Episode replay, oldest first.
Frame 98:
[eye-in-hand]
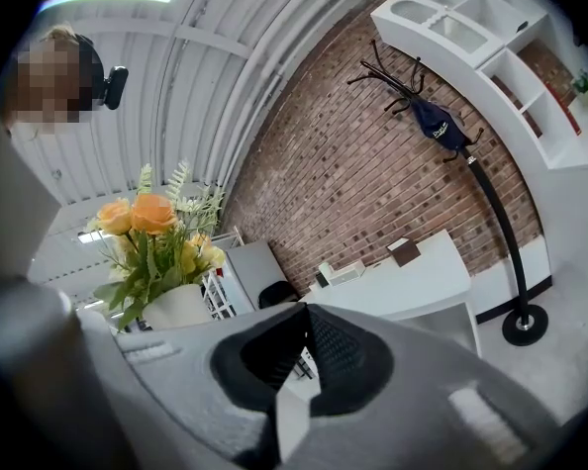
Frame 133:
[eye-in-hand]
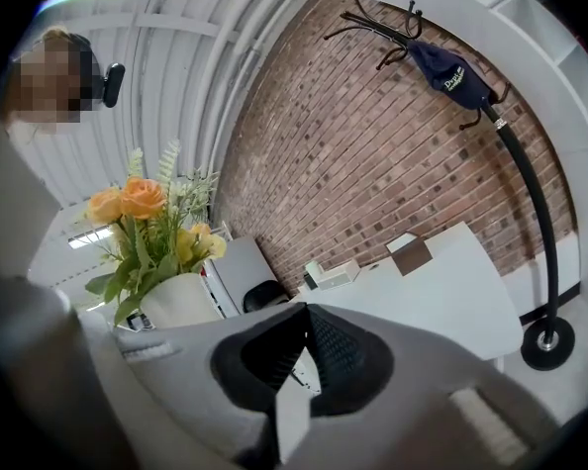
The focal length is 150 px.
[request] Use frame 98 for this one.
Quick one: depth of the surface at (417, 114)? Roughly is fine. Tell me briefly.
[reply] Around 44 cm.
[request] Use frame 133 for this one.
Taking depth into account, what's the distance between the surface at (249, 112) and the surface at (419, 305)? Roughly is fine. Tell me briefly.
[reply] Around 188 cm.
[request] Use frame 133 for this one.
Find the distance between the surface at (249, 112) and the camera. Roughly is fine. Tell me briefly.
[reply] Close to 123 cm.
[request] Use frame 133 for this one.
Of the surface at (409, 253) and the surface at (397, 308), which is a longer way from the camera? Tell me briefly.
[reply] The surface at (409, 253) is further.
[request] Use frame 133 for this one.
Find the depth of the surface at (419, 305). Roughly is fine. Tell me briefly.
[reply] It's about 31 cm away.
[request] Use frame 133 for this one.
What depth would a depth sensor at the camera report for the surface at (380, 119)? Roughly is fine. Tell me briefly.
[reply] It's 58 cm away.
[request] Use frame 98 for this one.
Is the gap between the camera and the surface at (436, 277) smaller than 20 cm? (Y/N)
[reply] N
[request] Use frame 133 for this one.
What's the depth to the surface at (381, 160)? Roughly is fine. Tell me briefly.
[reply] The surface at (381, 160) sits about 66 cm away.
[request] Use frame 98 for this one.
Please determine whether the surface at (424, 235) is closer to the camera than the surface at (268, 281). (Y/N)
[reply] Y
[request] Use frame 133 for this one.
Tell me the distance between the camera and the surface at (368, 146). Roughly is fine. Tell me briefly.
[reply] Depth: 68 cm.
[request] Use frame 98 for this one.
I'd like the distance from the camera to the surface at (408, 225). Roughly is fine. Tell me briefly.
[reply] 84 cm, roughly.
